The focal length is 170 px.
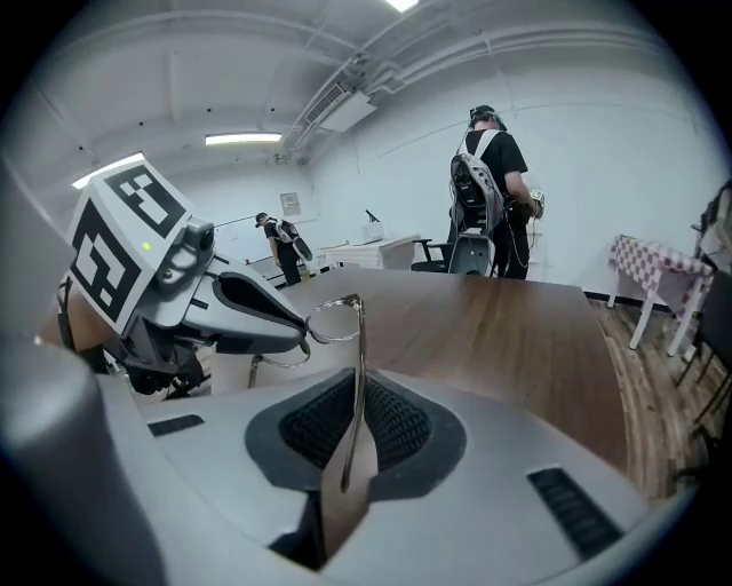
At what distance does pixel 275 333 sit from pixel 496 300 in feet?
1.618

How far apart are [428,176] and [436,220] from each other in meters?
0.615

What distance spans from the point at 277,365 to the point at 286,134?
147.16 inches

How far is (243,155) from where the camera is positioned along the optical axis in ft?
8.591

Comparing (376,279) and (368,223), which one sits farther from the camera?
(368,223)

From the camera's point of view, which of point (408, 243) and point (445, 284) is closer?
point (445, 284)

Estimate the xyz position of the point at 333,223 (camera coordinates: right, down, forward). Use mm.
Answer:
(-667, -1468, 3899)

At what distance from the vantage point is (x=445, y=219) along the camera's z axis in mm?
2116

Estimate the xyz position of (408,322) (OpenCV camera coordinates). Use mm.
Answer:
(112, 86, 400)

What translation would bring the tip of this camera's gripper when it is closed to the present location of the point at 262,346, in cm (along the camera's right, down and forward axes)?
(-7.5, -0.3, 2.1)

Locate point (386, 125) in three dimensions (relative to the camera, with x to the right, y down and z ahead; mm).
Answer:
(381, -2533, 2127)

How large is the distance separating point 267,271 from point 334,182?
98.72 inches

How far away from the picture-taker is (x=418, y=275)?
693 mm

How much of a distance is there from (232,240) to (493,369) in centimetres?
385.5

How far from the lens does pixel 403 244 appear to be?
2.291m

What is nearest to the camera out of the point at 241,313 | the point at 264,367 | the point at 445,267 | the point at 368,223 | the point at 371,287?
the point at 241,313

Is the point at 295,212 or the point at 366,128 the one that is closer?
the point at 366,128

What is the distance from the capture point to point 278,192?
355.0cm

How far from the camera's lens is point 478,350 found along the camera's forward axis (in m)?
0.260

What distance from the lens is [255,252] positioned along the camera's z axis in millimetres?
3122

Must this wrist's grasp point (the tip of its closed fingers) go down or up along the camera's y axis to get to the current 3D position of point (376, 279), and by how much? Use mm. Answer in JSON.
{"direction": "up", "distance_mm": 81}

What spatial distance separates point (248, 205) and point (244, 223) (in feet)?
2.260

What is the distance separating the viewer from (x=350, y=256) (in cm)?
233.7

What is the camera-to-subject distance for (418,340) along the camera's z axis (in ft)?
1.089

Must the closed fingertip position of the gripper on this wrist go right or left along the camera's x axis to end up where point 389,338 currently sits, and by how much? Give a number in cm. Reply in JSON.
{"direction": "right", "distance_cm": 6.6}

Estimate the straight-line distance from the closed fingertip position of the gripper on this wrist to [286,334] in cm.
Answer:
6.9

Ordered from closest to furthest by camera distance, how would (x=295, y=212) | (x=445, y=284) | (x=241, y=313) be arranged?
(x=241, y=313), (x=445, y=284), (x=295, y=212)
